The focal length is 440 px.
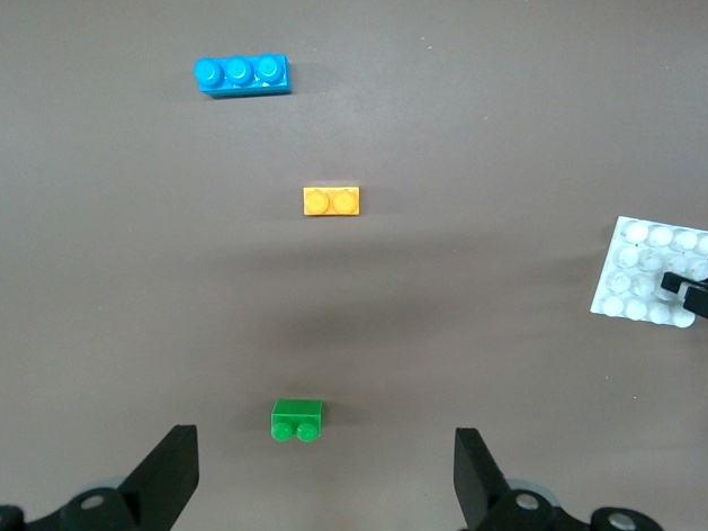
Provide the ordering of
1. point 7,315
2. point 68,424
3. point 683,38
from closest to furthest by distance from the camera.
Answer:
point 683,38 → point 7,315 → point 68,424

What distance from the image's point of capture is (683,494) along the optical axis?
629mm

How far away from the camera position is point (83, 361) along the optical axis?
0.571 meters

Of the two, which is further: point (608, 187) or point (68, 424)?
point (68, 424)

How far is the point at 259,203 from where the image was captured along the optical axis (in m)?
0.527

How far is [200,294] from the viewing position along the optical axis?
0.552 meters

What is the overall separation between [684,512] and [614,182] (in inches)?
20.11

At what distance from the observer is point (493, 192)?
528 millimetres

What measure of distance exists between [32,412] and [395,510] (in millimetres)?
526

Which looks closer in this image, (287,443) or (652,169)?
(652,169)

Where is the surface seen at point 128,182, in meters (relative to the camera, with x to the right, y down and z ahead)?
(-0.268, -0.099, 0.520)

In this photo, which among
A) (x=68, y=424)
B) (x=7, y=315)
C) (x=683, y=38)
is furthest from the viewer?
(x=68, y=424)

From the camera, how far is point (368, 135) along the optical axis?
0.511 meters

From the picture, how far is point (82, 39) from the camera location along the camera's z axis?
0.484 m

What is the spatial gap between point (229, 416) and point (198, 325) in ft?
0.447

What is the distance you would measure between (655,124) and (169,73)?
56.8cm

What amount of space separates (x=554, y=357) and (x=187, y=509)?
0.564 metres

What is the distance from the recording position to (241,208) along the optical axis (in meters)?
0.529

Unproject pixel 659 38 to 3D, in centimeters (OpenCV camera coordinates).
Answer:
(34.4, -25.6, 49.1)

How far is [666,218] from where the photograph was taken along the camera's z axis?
0.540 metres

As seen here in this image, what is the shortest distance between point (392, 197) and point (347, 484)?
0.411m

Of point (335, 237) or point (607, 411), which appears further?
point (607, 411)

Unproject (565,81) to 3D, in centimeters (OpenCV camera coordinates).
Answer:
(24.3, -21.2, 50.0)
